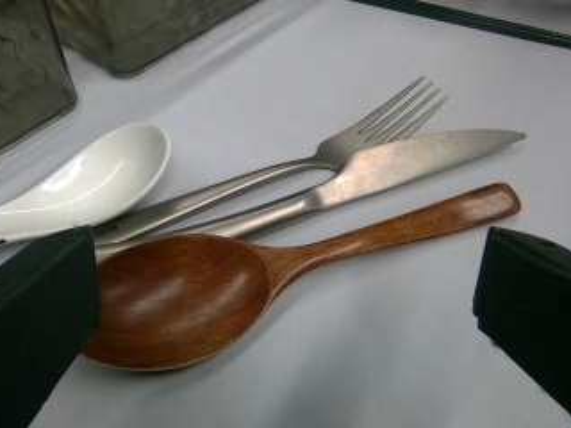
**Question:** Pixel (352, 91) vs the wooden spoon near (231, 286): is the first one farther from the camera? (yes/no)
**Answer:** Yes

